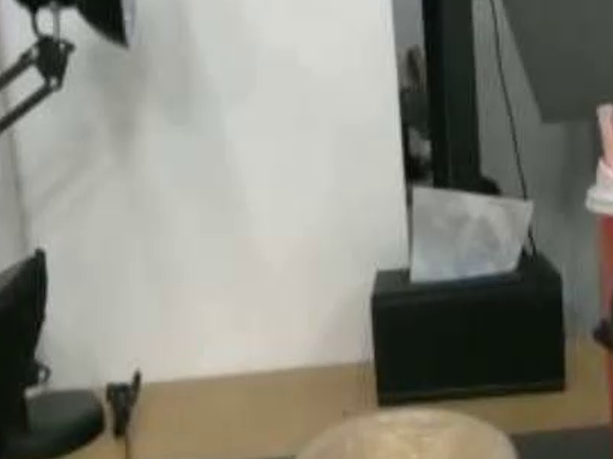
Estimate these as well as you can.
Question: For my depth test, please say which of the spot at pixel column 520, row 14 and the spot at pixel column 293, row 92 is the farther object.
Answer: The spot at pixel column 520, row 14.

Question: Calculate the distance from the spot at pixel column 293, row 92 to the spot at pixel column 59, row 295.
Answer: Roughly 391 millimeters.

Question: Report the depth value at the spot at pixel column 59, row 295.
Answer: Roughly 1020 millimeters.

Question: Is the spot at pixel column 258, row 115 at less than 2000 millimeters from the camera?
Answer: Yes.

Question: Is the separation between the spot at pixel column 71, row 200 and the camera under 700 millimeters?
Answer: No.

